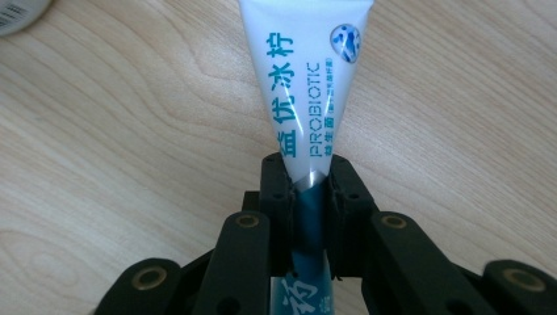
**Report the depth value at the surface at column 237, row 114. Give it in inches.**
About 5.1 inches.

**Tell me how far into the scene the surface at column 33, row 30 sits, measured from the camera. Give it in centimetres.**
It's roughly 12.9 centimetres from the lens.

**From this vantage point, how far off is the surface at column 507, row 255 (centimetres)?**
The depth is 13.4 centimetres.

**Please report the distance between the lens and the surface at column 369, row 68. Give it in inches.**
5.0 inches.

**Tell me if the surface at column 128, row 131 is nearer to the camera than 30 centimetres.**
yes

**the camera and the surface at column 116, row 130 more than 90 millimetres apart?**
yes

